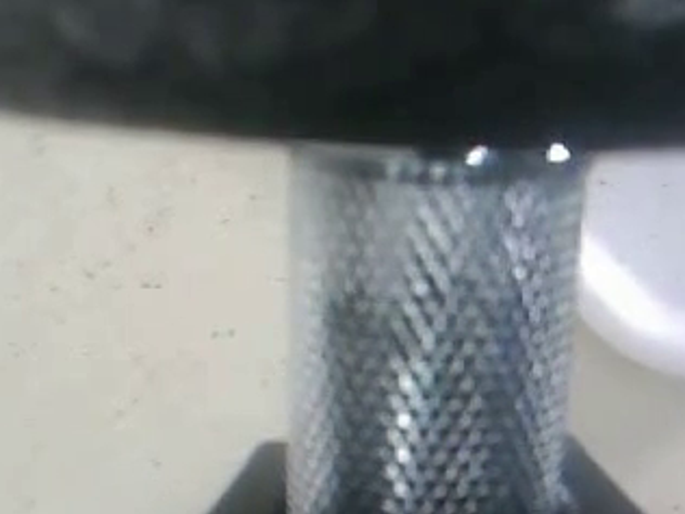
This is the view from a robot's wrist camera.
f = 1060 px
Query: Looking at this photo, is the point at column 412, row 419 or the point at column 11, row 417 farther from where the picture was taken? Answer in a sentence.
Result: The more distant is the point at column 11, row 417.
Query: In terms of distance from the camera, by what margin does the point at column 131, row 159 exceed the bar at column 432, row 365? Roughly is fine. Tell me briefly.
Result: Roughly 8 inches farther from the camera.
Query: Find the depth of the point at column 102, row 157. Roughly is fine. Tell me briefly.
Result: Somewhere near 11 inches.
Query: For the point at column 627, row 285 and the point at column 421, row 400, how much farther from the camera is the first? Roughly is fine. Tell me briefly.
Result: Around 7 inches, I think.
Query: Can you tell how far the point at column 406, row 274 is from the camera? Roughly is fine. Tell me briefly.
Result: Around 3 inches.
Query: How far do you reckon the bar at column 432, row 365 is from the point at column 131, row 159? Roughly is fine. Tell me briefly.
Result: 9 inches or so.
